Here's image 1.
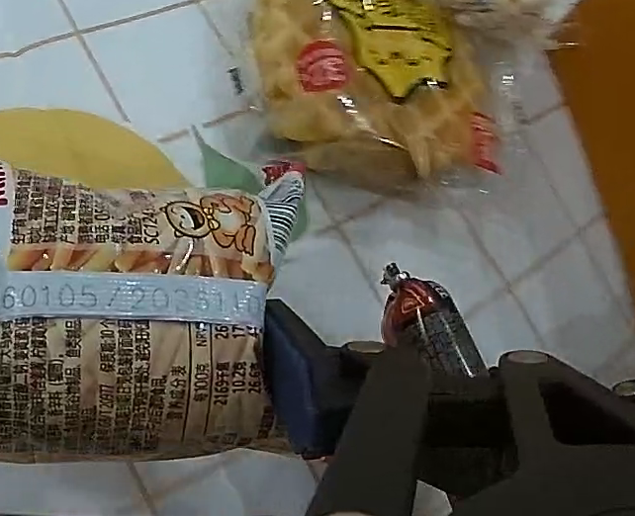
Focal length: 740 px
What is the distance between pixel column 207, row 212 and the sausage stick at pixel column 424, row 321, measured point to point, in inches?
3.0
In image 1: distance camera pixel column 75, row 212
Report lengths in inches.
5.1
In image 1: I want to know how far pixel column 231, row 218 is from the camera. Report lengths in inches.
5.6
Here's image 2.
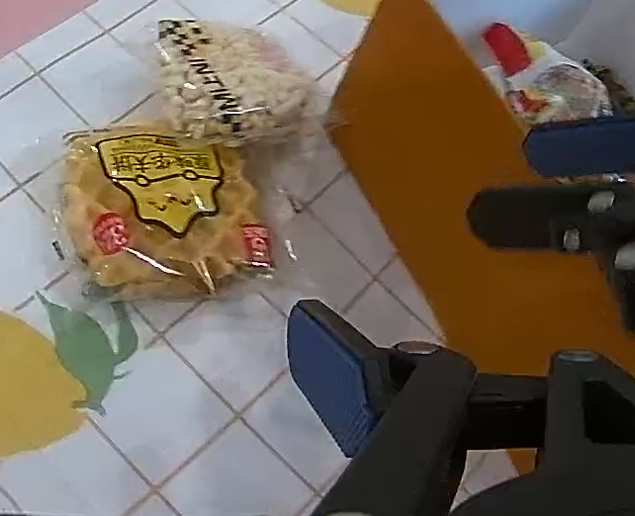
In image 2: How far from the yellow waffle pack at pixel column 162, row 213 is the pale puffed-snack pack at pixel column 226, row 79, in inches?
3.0
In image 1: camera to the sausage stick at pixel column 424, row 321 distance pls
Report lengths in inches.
7.5
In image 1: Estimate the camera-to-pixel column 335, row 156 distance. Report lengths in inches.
9.1
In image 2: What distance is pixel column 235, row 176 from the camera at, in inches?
13.1
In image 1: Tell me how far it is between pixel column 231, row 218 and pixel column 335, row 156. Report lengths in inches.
3.8
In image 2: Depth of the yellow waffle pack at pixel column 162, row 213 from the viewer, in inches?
12.1
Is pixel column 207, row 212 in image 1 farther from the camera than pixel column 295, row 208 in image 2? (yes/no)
No.
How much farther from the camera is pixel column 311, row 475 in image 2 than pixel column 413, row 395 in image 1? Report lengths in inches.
8.4
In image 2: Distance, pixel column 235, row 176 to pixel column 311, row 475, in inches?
5.4
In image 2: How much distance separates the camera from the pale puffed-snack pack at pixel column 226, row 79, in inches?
13.3
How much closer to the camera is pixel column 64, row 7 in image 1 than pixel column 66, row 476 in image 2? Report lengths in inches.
1.7
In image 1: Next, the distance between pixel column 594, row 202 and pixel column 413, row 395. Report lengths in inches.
9.0
